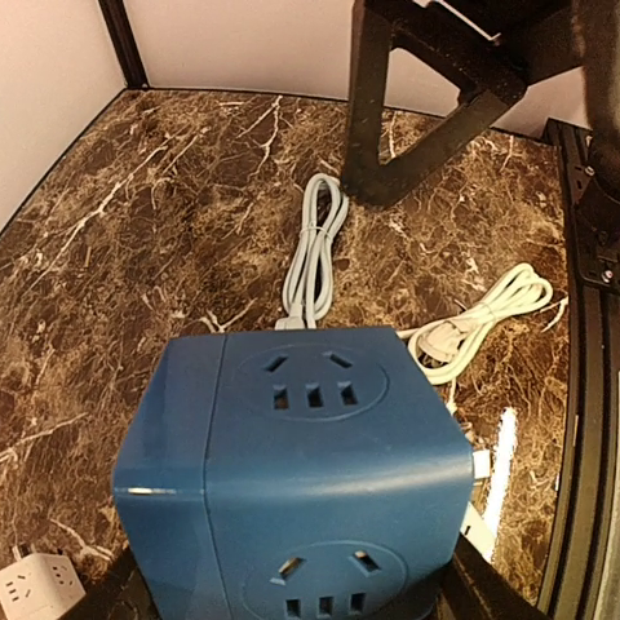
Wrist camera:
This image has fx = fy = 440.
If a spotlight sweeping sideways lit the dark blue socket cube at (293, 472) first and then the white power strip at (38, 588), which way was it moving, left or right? left
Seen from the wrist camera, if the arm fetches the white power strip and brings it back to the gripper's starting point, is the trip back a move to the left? no
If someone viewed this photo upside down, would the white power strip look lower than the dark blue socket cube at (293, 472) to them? no
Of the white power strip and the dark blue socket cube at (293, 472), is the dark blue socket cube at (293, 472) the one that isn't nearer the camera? no
